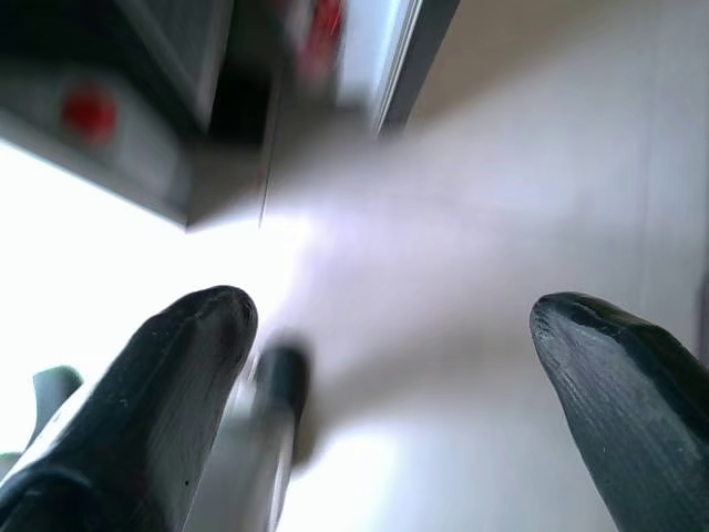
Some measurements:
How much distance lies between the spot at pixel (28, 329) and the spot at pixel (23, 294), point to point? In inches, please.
Around 2.0 in.
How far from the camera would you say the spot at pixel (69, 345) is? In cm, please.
Around 62.4 cm.
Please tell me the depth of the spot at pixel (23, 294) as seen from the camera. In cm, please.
Around 62.2 cm.
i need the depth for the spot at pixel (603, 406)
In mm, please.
Around 75 mm.
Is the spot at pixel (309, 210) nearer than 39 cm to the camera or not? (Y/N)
N.
